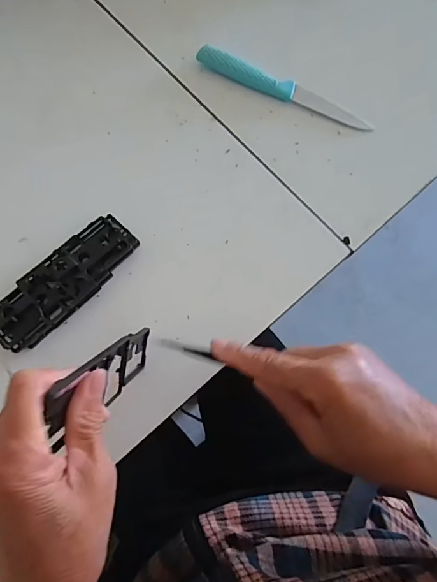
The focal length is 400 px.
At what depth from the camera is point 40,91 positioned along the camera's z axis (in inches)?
14.84

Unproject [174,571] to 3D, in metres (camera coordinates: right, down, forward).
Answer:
(-0.037, 0.235, 0.343)

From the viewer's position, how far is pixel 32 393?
0.19 meters

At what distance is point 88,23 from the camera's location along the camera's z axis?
402mm

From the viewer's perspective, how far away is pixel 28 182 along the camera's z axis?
1.149ft

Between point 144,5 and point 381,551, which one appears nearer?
point 381,551

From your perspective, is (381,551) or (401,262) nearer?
(381,551)

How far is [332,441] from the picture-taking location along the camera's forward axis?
24.0 centimetres

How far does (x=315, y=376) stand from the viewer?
0.23 m

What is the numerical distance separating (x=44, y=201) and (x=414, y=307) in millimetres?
1133

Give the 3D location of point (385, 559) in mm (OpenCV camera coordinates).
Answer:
(126, 203, 313)

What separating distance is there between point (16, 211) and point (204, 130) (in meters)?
0.19

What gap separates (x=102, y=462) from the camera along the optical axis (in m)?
0.21

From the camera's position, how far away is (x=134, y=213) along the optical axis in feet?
1.15

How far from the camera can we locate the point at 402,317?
1209mm

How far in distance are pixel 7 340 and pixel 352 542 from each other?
308 millimetres

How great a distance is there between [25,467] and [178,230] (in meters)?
0.22

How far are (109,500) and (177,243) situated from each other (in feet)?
0.67

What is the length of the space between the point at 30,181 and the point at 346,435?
32.2 centimetres

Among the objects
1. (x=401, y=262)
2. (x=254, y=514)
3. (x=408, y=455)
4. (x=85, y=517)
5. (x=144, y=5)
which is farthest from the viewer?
(x=401, y=262)

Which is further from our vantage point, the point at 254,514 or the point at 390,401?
the point at 254,514

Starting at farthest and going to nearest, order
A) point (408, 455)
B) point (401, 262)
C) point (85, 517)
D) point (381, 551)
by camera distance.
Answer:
1. point (401, 262)
2. point (381, 551)
3. point (408, 455)
4. point (85, 517)

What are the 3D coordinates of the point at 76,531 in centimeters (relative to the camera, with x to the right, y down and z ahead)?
(-6.7, 11.3, 19.0)
